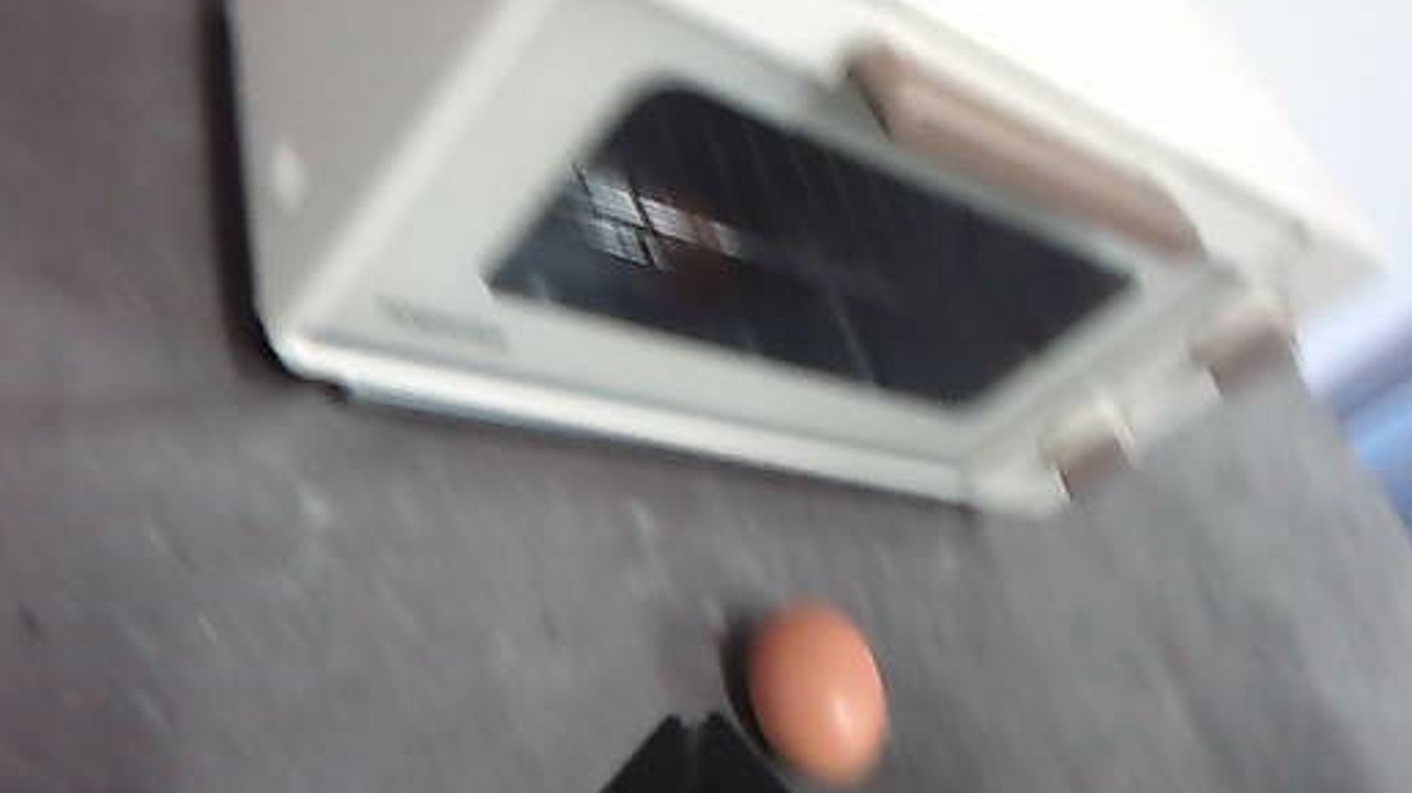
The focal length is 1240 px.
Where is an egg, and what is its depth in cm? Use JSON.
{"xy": [819, 701], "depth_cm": 39.9}
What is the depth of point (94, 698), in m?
0.290
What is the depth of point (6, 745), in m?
0.273
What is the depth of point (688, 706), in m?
0.407
